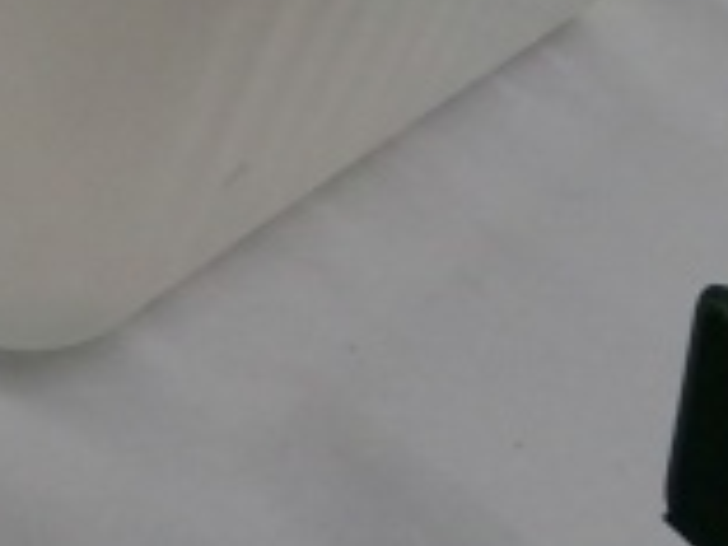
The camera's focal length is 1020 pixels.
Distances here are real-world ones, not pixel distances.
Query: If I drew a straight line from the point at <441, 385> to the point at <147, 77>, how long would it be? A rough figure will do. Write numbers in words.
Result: ten centimetres
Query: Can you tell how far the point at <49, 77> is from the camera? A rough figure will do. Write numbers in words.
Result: eleven centimetres
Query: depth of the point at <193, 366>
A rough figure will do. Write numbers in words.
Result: seventeen centimetres
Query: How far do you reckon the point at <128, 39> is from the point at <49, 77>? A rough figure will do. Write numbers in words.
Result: one centimetre
